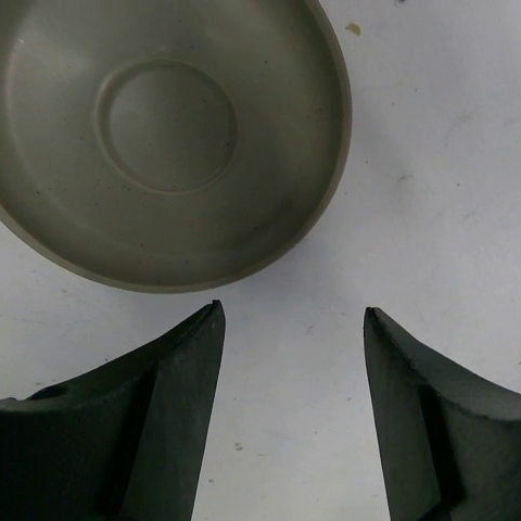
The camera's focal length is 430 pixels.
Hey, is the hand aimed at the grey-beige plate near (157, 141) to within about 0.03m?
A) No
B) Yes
A
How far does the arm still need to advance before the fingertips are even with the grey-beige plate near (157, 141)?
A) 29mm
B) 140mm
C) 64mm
C
